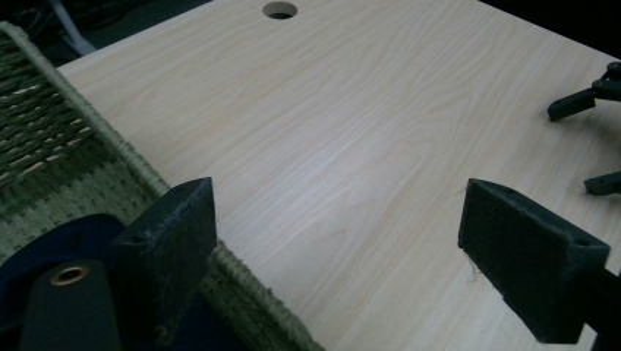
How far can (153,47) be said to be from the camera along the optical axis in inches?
15.31

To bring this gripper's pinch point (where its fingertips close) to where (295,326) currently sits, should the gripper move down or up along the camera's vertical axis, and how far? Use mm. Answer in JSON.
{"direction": "down", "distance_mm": 47}

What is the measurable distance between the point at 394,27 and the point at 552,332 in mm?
452

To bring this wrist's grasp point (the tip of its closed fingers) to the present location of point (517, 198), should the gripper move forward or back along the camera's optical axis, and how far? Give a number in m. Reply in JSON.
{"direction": "back", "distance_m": 0.033}

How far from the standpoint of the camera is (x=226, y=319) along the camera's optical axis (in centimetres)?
20.7

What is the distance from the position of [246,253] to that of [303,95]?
0.614 feet

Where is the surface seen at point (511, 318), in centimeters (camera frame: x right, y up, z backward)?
(15.0, -10.6, -23.5)

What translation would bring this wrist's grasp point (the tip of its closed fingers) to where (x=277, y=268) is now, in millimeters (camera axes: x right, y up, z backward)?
(-35, -64, -133)

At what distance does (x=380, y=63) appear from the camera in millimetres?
396

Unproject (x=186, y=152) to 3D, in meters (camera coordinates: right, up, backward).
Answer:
(-0.118, 0.022, -0.302)

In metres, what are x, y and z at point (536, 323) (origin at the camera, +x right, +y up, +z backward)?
(0.051, -0.033, -0.071)

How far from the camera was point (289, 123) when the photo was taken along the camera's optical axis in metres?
0.33

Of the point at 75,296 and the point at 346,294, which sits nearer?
the point at 75,296

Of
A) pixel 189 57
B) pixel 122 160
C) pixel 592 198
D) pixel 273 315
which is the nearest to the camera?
pixel 273 315

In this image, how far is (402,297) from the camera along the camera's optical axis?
239mm

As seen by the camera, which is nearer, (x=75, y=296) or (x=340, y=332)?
(x=75, y=296)

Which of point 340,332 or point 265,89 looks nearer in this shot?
point 340,332

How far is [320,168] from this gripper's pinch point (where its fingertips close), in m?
0.19

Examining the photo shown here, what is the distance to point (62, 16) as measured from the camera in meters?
1.34

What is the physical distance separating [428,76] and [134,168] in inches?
13.77

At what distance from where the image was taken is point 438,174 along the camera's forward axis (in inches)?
11.98

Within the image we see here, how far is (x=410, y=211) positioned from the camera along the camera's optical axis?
0.28 m

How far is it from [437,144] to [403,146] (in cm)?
3.7

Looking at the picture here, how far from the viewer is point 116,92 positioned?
0.34 m

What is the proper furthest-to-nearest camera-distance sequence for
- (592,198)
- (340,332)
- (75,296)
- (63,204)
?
(592,198)
(63,204)
(340,332)
(75,296)

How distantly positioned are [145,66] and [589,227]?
482 mm
